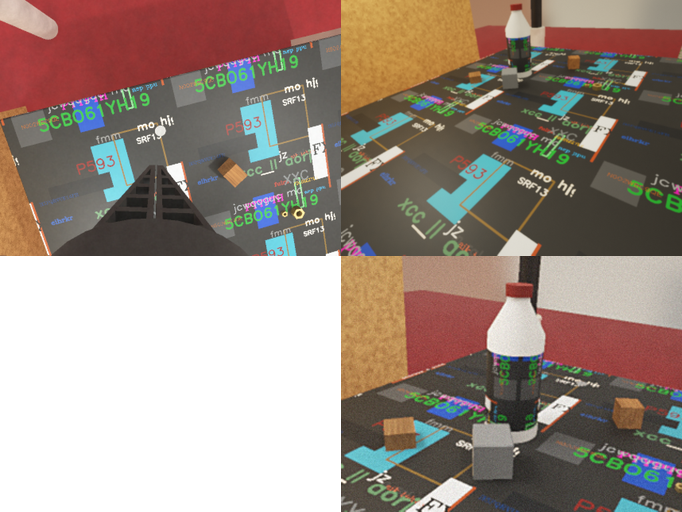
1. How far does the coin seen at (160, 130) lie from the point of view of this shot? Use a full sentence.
The camera sees the coin seen at (160, 130) at a depth of 40.7 centimetres.
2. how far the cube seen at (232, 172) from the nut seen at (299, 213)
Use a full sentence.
The distance from the cube seen at (232, 172) to the nut seen at (299, 213) is 18.2 centimetres.
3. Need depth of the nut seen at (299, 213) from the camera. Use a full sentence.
The camera sees the nut seen at (299, 213) at a depth of 48.1 centimetres.
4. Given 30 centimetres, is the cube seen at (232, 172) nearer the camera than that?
no
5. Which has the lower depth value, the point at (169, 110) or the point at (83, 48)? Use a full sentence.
Of the point at (169, 110) and the point at (83, 48), the one in front from the camera's view is the point at (169, 110).
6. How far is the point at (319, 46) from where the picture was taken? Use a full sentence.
Relative to the camera, the point at (319, 46) sits at a depth of 41.8 centimetres.
